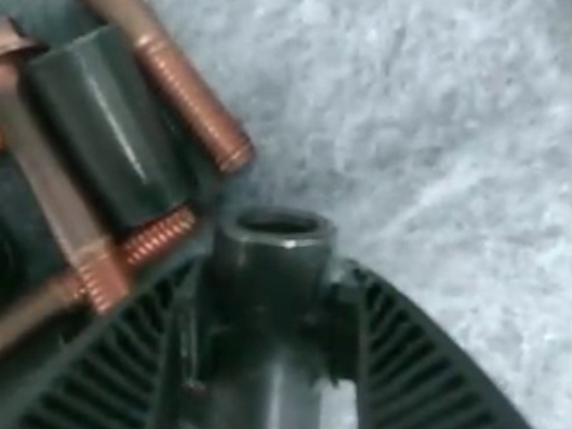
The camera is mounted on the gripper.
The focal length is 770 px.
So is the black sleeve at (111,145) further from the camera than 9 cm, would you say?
yep
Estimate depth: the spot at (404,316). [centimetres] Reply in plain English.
Seen from the camera, the spot at (404,316) lies at a depth of 11.0 cm.
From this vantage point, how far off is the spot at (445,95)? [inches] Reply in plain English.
The z-distance from the camera to the spot at (445,95) is 5.6 in.
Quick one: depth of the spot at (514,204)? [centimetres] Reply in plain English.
From the lens, the spot at (514,204) is about 14.2 cm away.
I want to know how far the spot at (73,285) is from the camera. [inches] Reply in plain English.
The spot at (73,285) has a depth from the camera of 5.7 in.
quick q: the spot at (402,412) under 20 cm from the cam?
yep
